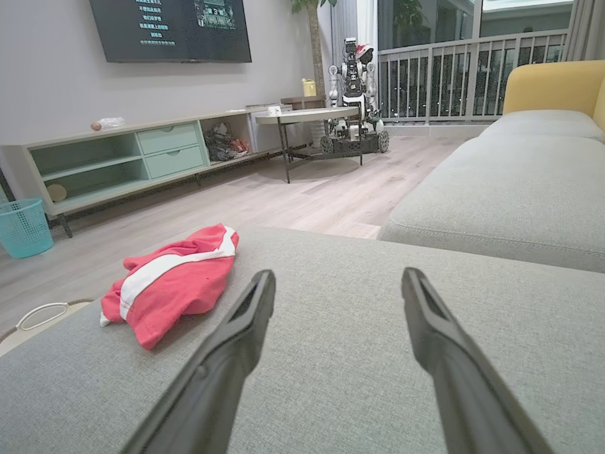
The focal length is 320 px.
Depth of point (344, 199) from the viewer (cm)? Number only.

190.1

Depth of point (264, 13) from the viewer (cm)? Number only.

301.4

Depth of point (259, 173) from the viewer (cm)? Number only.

278.0

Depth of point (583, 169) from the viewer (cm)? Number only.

74.2

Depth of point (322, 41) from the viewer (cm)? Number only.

347.8

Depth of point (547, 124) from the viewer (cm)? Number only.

153.2

